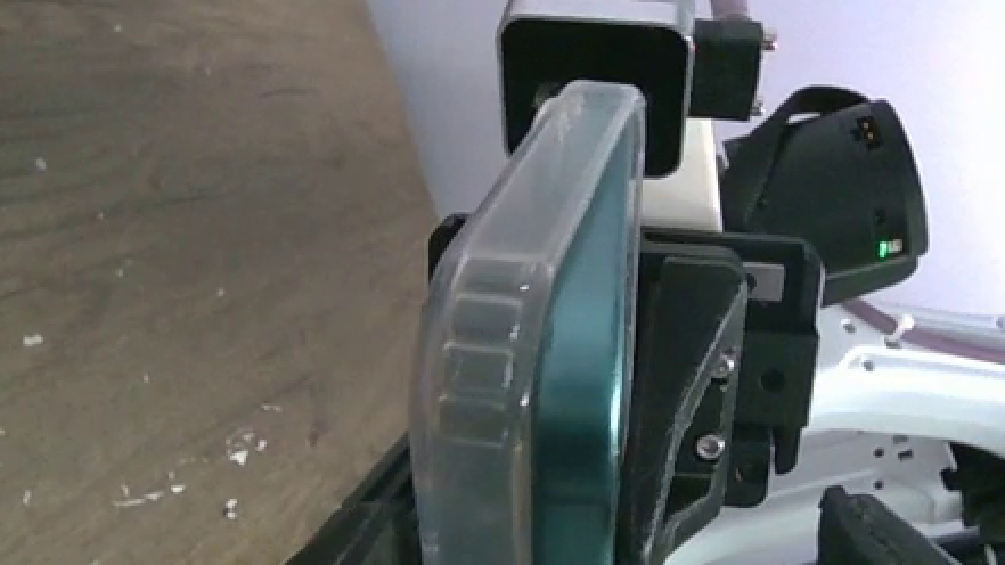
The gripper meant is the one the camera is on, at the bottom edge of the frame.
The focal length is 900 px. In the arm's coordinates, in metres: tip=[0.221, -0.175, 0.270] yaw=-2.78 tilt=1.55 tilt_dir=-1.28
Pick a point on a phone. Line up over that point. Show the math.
Phone: pixel (545, 447)
Going straight down, the gripper lands: left of the image
Error right in the image: about -0.022 m, ignoring height (the point only appears right of the landing spot because of the viewpoint)
Error up in the image: about -0.008 m
Image right, in the arm's axes = (cos(yaw), sin(yaw)) = (cos(-2.78), sin(-2.78)) = (-0.935, -0.354)
Image up, in the arm's axes = (-sin(yaw), cos(yaw)) = (0.354, -0.935)
Move = error right * image right + error up * image up = -0.022 * (-0.935, -0.354) + (-0.008) * (0.354, -0.935) = (0.018, 0.015) m
Target = tip + move = (0.221, -0.175) + (0.018, 0.015) = (0.239, -0.160) m
Distance to move = sqrt(0.018^2 + 0.015^2) = 0.023 m
Lined up before moving (within 0.02 m)? 0.023 >= 0.02, so no
